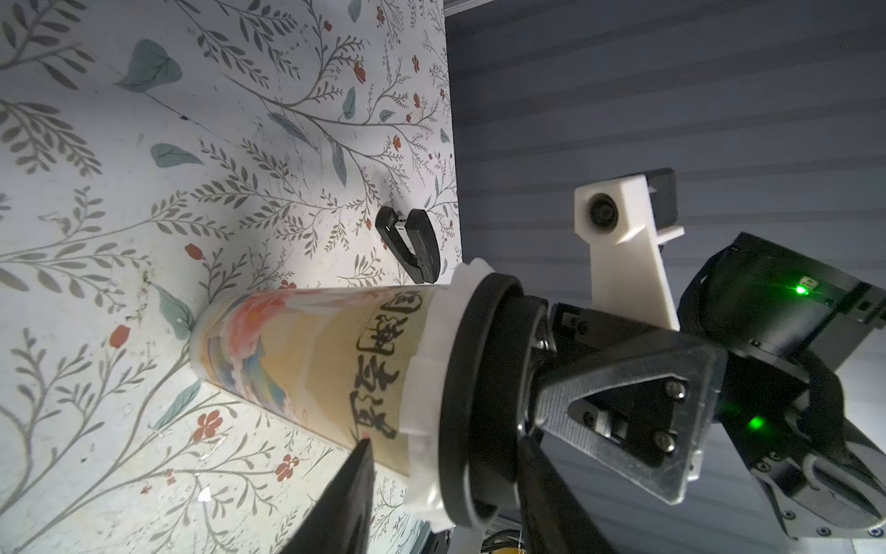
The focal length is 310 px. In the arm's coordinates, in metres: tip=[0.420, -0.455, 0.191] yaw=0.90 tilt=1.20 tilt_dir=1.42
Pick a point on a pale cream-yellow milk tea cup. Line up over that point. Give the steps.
Pale cream-yellow milk tea cup: pixel (307, 356)
Spot straight below the gripper: (442, 453)
Gap right in the picture ≈ 0.003 m
Gap up in the picture ≈ 0.022 m
Picture right, in the arm's axes = (cos(yaw), sin(yaw)) = (cos(0.90), sin(0.90)) = (0.622, 0.783)
Picture up, in the arm's axes = (-sin(yaw), cos(yaw)) = (-0.783, 0.622)
Move = gap right × picture right + gap up × picture up = 0.003 × (0.622, 0.783) + 0.022 × (-0.783, 0.622) = (-0.015, 0.016) m
Goal = tip + move = (0.420, -0.455) + (-0.015, 0.016) = (0.405, -0.439) m
Distance to move = √((-0.015)² + 0.016²) = 0.022 m
Lined up already (within 0.02 m)? 0.022 ≥ 0.02, so no
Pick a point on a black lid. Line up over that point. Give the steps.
Black lid: pixel (479, 398)
Spot straight below the gripper: (442, 453)
Gap right in the picture ≈ 0.001 m
Gap up in the picture ≈ 0.017 m
Picture right, in the arm's axes = (cos(yaw), sin(yaw)) = (cos(0.90), sin(0.90)) = (0.622, 0.783)
Picture up, in the arm's axes = (-sin(yaw), cos(yaw)) = (-0.783, 0.622)
Move = gap right × picture right + gap up × picture up = 0.001 × (0.622, 0.783) + 0.017 × (-0.783, 0.622) = (-0.013, 0.011) m
Goal = tip + move = (0.420, -0.455) + (-0.013, 0.011) = (0.407, -0.444) m
Distance to move = √((-0.013)² + 0.011²) = 0.017 m
Lined up already (within 0.02 m)? 0.017 < 0.02, so yes
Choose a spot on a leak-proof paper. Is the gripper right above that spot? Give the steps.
Leak-proof paper: pixel (428, 384)
Spot straight below the gripper: (442, 453)
Gap right in the picture ≈ -0.005 m
Gap up in the picture ≈ 0.020 m
Picture right, in the arm's axes = (cos(yaw), sin(yaw)) = (cos(0.90), sin(0.90)) = (0.622, 0.783)
Picture up, in the arm's axes = (-sin(yaw), cos(yaw)) = (-0.783, 0.622)
Move = gap right × picture right + gap up × picture up = -0.005 × (0.622, 0.783) + 0.020 × (-0.783, 0.622) = (-0.019, 0.009) m
Goal = tip + move = (0.420, -0.455) + (-0.019, 0.009) = (0.401, -0.446) m
Distance to move = √((-0.019)² + 0.009²) = 0.021 m
Lined up (within 0.02 m)? 0.021 ≥ 0.02, so no
